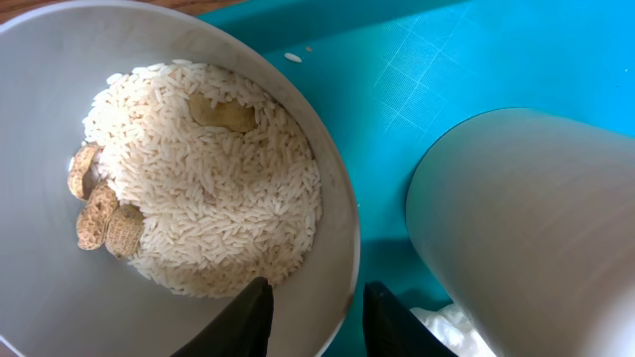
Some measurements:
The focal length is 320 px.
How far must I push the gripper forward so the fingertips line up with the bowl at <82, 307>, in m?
Looks like 0.011m.
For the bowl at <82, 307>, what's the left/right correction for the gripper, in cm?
Probably 8.3cm left.
